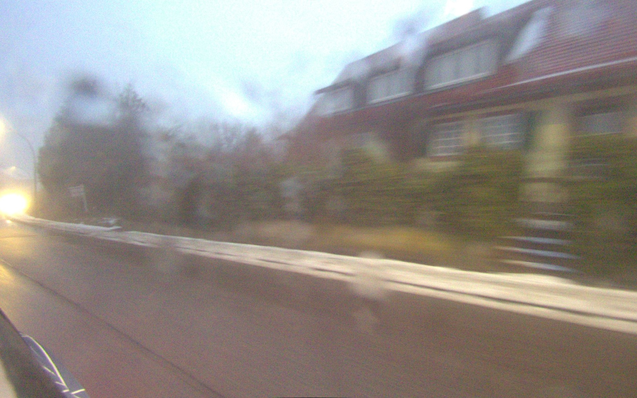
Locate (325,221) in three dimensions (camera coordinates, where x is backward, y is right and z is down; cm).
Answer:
(-829, 30, 57)

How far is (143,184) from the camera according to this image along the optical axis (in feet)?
46.9

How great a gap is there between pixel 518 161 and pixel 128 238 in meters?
12.8

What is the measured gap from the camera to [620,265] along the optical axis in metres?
4.70

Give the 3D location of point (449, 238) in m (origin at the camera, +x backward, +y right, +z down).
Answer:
(-6.33, 2.59, 0.77)

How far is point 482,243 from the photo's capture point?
19.5ft

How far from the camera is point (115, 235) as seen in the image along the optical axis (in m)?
13.6

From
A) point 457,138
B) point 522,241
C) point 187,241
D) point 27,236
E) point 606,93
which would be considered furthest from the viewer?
point 27,236

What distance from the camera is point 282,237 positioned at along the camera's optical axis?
9.28 m

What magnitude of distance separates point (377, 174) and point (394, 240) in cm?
144

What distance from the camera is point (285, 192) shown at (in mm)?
9002

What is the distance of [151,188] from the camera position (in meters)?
13.9

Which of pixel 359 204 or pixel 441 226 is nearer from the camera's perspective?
pixel 441 226

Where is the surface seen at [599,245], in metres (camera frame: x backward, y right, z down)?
(-4.80, 4.14, 0.67)

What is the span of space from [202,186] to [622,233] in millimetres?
10748

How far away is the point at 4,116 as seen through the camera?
1.82 metres

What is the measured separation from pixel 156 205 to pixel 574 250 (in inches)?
538

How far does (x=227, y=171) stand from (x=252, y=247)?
260 cm

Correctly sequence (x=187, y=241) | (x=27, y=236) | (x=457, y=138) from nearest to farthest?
(x=457, y=138)
(x=187, y=241)
(x=27, y=236)

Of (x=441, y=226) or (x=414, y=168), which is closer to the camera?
(x=441, y=226)

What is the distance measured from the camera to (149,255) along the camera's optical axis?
14.3 meters

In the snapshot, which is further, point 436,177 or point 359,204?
point 359,204

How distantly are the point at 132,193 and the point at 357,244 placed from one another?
1186cm
